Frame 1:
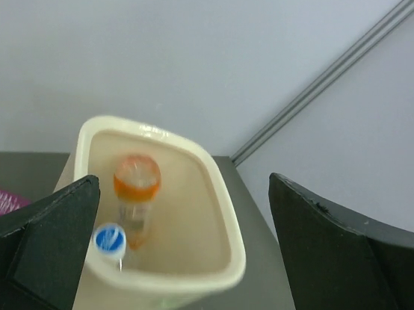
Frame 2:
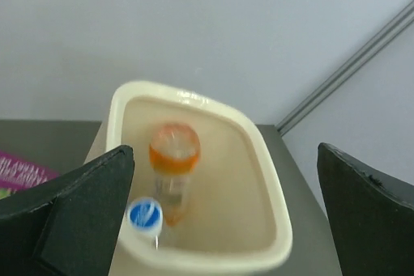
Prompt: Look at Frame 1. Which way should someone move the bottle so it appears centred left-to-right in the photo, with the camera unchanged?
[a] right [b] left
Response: a

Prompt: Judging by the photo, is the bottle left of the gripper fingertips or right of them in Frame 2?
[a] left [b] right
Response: a

